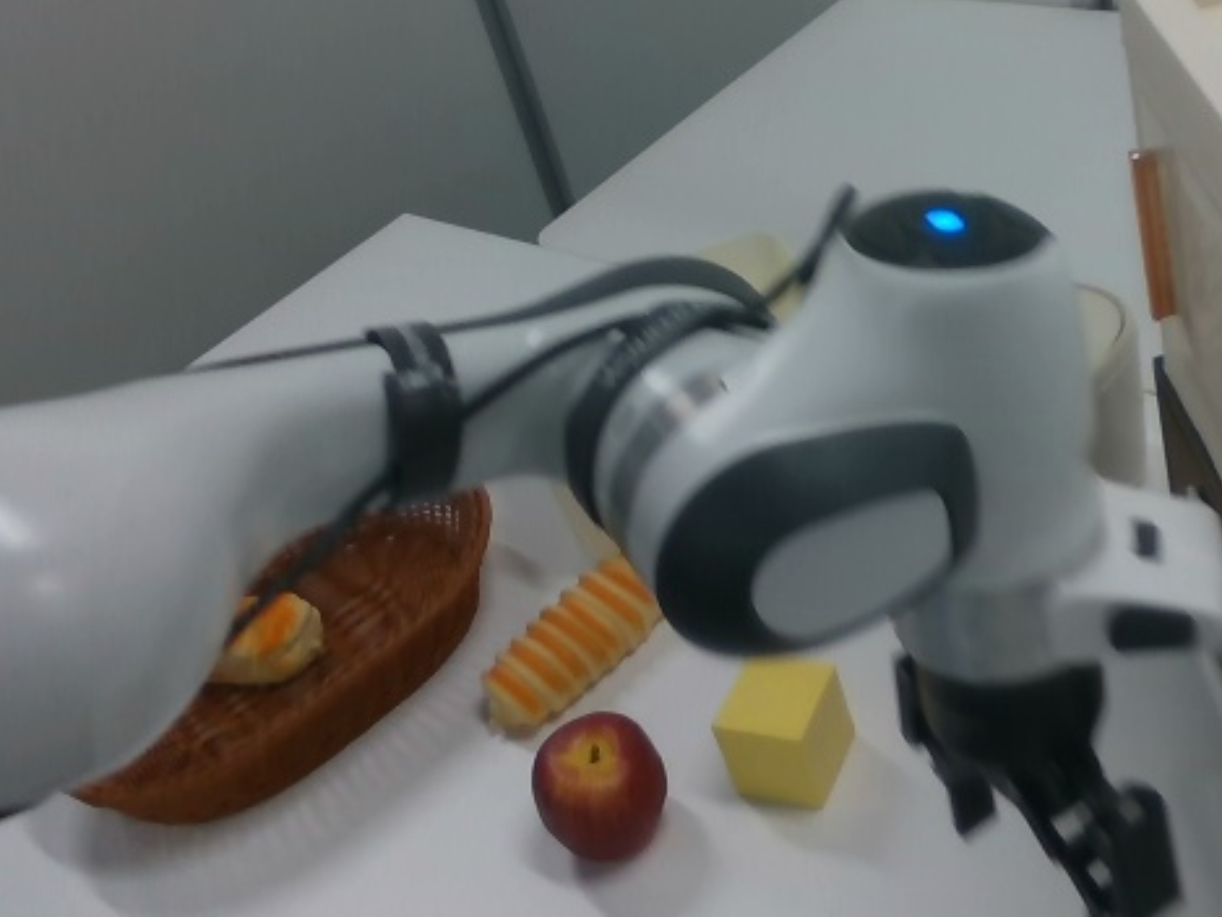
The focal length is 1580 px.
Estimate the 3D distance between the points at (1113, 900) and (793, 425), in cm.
28.0
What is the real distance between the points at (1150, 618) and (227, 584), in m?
0.314
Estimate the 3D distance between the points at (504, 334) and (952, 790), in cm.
31.1
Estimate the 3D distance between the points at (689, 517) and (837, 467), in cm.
4.9
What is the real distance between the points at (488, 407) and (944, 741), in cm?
22.6
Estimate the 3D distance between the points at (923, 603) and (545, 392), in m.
0.157
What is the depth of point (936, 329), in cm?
50.3
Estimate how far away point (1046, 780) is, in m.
0.632
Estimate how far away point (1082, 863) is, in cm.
64.0
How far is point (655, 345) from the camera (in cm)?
55.0
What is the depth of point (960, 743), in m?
0.621
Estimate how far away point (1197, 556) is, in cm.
58.5
